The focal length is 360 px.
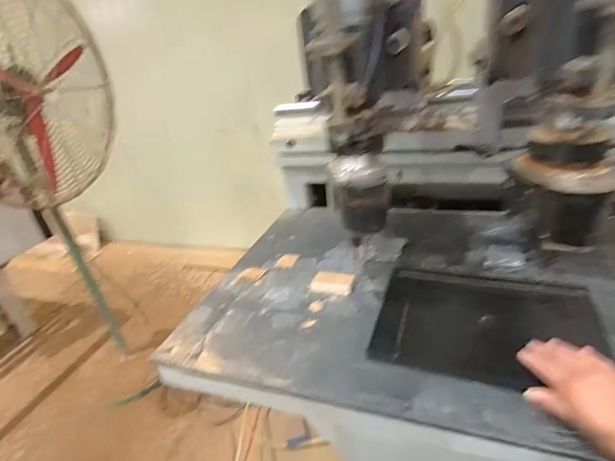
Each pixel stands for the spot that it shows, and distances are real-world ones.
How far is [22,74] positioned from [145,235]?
178.7 centimetres

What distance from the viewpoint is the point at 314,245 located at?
79.5cm

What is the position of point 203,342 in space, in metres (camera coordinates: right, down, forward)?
(-0.162, 0.174, 0.562)

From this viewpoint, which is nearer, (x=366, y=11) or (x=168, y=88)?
(x=366, y=11)

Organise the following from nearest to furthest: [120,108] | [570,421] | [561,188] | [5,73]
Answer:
[570,421]
[561,188]
[5,73]
[120,108]

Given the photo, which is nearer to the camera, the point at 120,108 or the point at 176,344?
the point at 176,344

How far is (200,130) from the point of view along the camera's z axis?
2308 mm

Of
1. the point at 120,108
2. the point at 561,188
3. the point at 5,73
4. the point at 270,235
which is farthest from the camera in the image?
the point at 120,108

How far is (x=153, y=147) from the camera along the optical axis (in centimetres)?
230.9

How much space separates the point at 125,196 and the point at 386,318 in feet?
7.758

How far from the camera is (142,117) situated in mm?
2267

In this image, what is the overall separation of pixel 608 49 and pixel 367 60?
23.8 cm

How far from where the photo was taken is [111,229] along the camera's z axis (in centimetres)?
251.7

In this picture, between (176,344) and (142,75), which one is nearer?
(176,344)

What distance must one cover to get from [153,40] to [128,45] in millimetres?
135

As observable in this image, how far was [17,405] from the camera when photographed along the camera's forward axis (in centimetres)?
143.7

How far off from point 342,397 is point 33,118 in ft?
3.911

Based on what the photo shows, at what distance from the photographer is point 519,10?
0.416m

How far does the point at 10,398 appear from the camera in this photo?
146.0 cm

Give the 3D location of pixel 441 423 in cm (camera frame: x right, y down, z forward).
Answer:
(15.0, 21.7, 40.7)

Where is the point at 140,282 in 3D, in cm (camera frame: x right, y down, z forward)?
(-106.0, 32.9, 229.7)

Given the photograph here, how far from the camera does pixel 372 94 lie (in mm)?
476

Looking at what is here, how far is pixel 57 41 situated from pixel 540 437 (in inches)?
56.85
